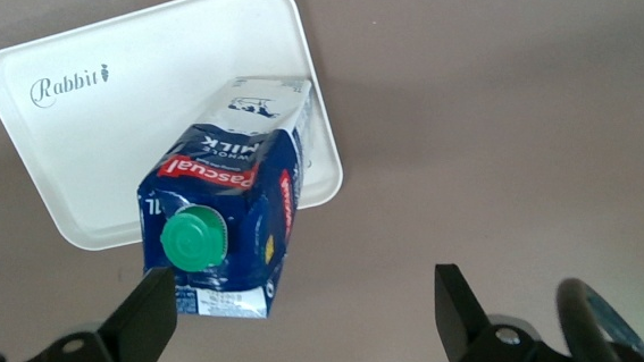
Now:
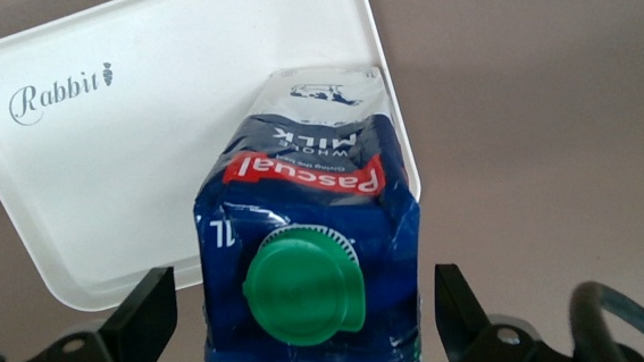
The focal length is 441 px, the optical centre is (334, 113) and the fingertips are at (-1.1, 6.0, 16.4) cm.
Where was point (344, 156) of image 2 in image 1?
[245, 159]
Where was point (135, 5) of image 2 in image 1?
[125, 23]
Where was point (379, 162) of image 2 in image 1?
[257, 168]
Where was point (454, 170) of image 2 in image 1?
[372, 163]
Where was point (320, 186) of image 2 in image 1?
[217, 181]
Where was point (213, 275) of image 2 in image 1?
[147, 230]
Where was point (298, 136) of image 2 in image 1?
[220, 142]
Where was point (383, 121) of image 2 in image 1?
[279, 135]
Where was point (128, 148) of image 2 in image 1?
[120, 129]
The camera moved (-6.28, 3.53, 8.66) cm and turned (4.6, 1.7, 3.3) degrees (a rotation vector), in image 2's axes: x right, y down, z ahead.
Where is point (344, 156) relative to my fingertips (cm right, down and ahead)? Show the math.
Match in image 1: (245, 159)
Lens distortion: small
With the camera's turn undone = (245, 159) rotated by (-4.6, -1.7, -3.3) degrees = (234, 201)
Parallax in x = 234 - 344 = -110 px
Pixels from centre = 234 - 334 = -100 px
Depth = (focal length * move right - pixels from centre * move ahead) / parallax = (441 * (-6.28) - (-100) * 8.66) / (-110) = (-2769.48 - (-866)) / (-110) = -1903.48 / (-110) = 17.3 cm
Right of the camera = (x - centre x) * depth / focal length = (344 - 334) * 17.3 / 441 = 0.4 cm
Down from the camera = (y - centre y) * depth / focal length = (156 - 113) * 17.3 / 441 = 1.7 cm
From the fingertips = (right, down, depth) - fingertips = (0.4, 1.7, 17.3) - (-1.1, 6.0, 16.4) = (1.5, -4.3, 0.9) cm
Would the fingertips close on that exact spot? no
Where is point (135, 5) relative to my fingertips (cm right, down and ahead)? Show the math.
Match in image 1: (125, 23)
Lens distortion: small
With the camera's turn undone = (125, 23) rotated by (-4.6, -1.7, -3.3) degrees = (108, 71)
Parallax in y = 71 - 5 = 66 px
Pixels from centre = 71 - 113 = -42 px
Depth = (focal length * move down - pixels from centre * move ahead) / parallax = (441 * 3.53 - (-42) * 8.66) / 66 = (1556.73 - (-363.72)) / 66 = 1920.45 / 66 = 29.1 cm
Right of the camera = (x - centre x) * depth / focal length = (135 - 334) * 29.1 / 441 = -13.1 cm
Down from the camera = (y - centre y) * depth / focal length = (5 - 113) * 29.1 / 441 = -7.1 cm
From the fingertips = (right, down, depth) - fingertips = (-13.1, -7.1, 29.1) - (-1.1, 6.0, 16.4) = (-12.0, -13.1, 12.7) cm
Would the fingertips close on that exact spot? no
